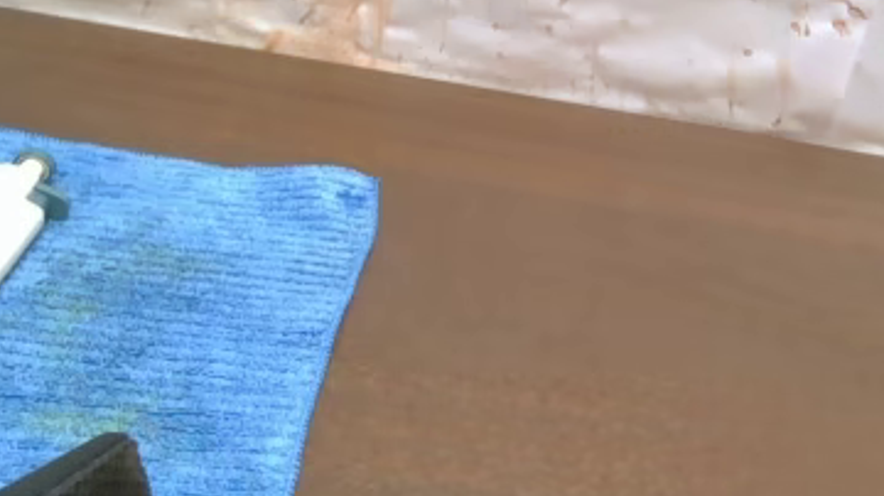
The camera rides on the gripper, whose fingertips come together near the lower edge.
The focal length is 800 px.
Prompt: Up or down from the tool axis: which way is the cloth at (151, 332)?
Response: down

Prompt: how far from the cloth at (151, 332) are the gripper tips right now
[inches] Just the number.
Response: 11

